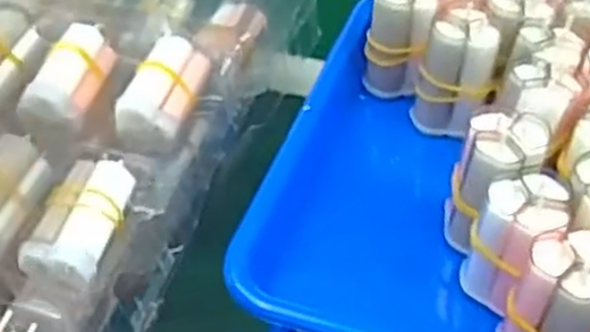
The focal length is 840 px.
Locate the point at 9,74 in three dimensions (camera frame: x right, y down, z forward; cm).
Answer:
(-15.9, -5.1, 46.4)

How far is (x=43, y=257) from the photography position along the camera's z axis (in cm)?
36.3

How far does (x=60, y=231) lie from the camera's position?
0.371 meters

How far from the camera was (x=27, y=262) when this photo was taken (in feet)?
1.210

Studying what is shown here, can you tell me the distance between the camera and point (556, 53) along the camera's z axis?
1.343 feet

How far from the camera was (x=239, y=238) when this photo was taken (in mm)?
376

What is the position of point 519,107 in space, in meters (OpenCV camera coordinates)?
(0.101, -0.026, 0.385)

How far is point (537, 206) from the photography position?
0.334 m

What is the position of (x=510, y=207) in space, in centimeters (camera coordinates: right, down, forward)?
(8.6, 1.7, 33.6)

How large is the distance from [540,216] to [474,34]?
0.393 ft

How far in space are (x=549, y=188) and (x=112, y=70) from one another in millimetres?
251

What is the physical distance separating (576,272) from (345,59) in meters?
0.201

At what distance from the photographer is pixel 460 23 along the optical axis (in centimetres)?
42.2

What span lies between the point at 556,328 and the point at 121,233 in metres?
0.196

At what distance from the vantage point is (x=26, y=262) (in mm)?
369

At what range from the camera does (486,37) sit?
16.50 inches

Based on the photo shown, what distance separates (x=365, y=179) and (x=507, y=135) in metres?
0.110

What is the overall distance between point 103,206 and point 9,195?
5.0 cm
